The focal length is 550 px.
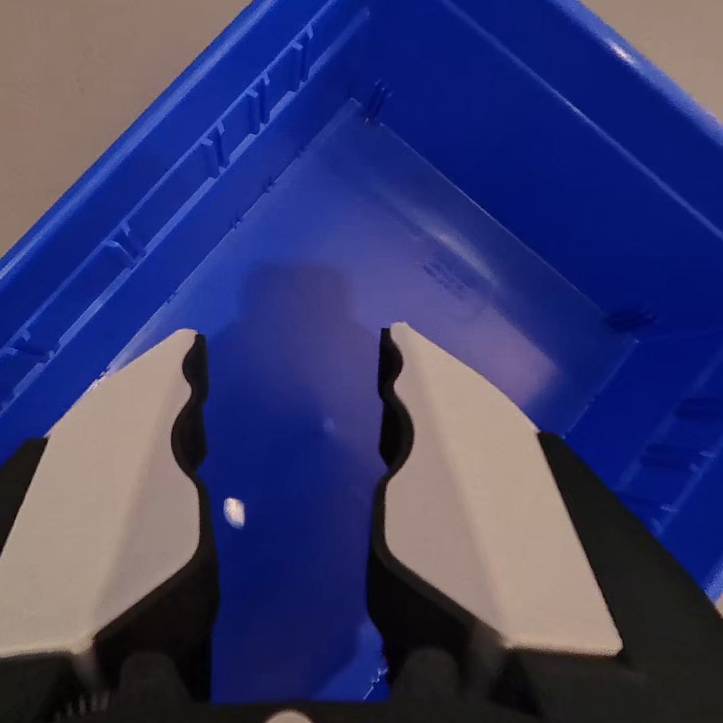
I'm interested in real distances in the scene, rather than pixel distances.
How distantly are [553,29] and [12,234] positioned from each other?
23.1 centimetres

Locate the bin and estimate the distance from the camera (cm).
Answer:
(671, 162), 19.8 cm

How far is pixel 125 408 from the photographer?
0.096 m

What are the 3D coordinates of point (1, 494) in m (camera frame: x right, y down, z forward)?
(-0.055, 0.020, 0.077)

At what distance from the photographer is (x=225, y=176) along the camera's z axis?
0.208 m

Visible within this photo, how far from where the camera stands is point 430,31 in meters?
0.210

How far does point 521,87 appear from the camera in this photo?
0.683 ft

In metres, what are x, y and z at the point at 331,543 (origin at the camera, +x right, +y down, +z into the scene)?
(-0.016, 0.082, 0.248)

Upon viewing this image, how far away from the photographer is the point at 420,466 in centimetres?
8.9

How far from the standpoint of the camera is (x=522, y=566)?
74 mm

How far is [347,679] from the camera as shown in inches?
9.59

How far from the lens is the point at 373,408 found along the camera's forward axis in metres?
0.257

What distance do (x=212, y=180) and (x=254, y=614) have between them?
18.4cm
